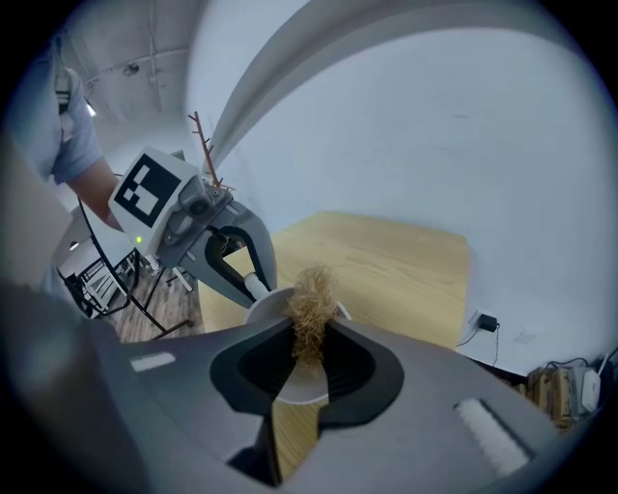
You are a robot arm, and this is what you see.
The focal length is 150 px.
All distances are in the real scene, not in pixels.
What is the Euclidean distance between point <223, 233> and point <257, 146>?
98.6 centimetres

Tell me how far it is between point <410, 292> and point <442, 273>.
9.5 centimetres

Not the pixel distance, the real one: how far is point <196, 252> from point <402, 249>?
39.7 centimetres

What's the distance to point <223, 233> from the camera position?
13.6 centimetres

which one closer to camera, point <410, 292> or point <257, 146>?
point <410, 292>

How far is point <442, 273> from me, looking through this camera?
23.2 centimetres

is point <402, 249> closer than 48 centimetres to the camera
yes

